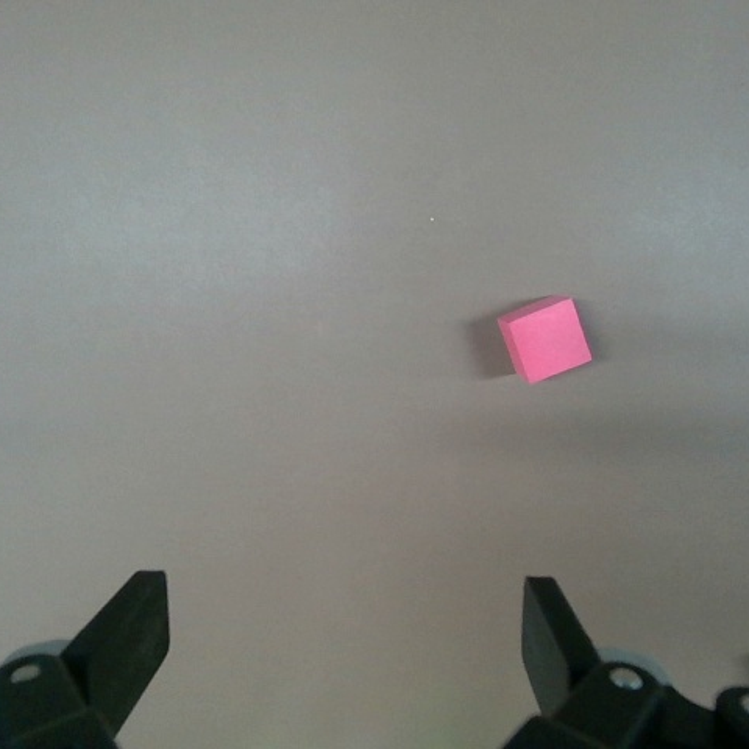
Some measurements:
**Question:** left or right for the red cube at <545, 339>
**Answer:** Right.

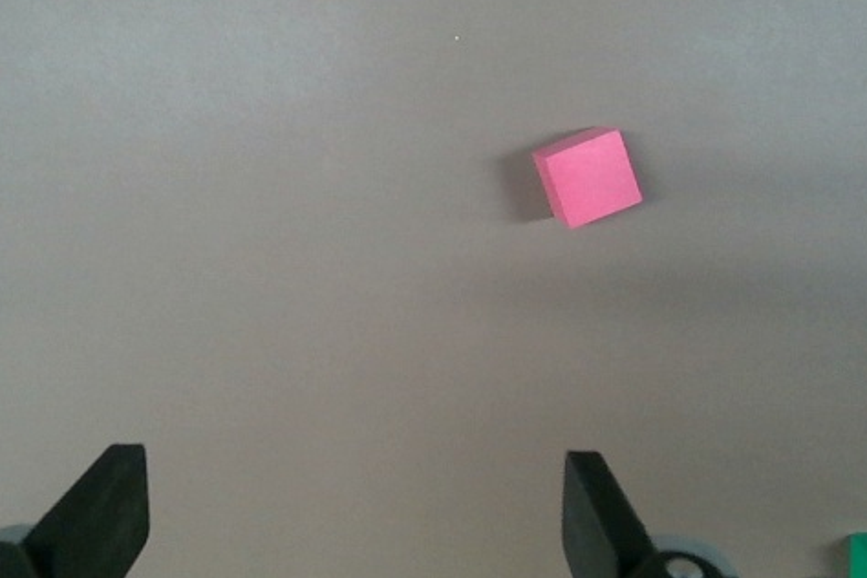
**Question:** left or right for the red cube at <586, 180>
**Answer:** Right.

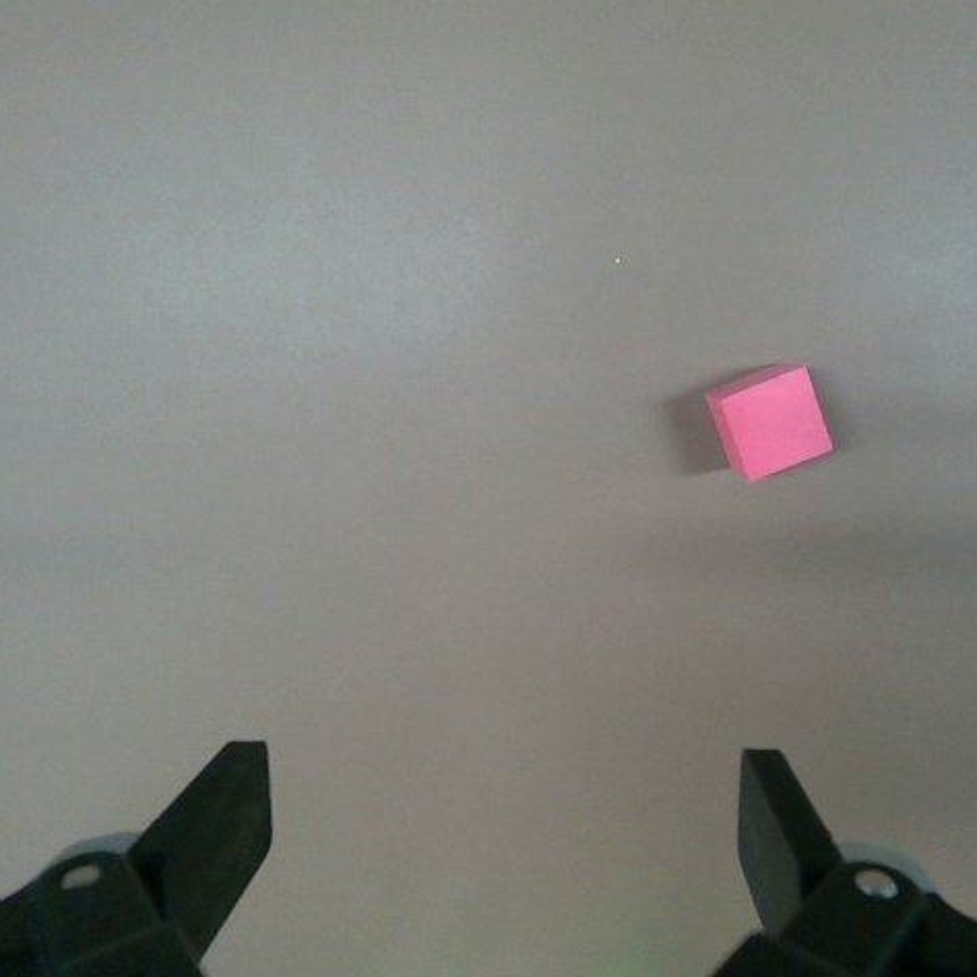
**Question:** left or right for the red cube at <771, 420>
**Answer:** Right.

